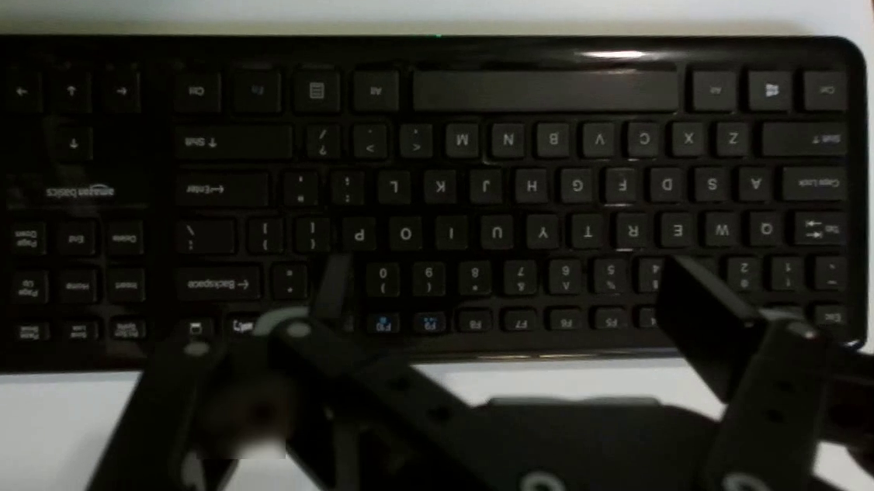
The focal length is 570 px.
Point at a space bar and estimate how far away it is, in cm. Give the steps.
Location: (500, 90)
Edges: (413, 91), (677, 90)
Apparent size = √((677 - 413)² + (91 - 90)²) = 264 px
True size ≈ 10.9 cm
Distance from the camera = focal length · true size / apparent size = 570 · 10.9 / 264 = 23.5 cm
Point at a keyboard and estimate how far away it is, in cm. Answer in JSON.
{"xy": [140, 175], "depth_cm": 22.9}
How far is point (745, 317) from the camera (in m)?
0.12
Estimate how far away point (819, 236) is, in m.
0.24
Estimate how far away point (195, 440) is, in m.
0.09
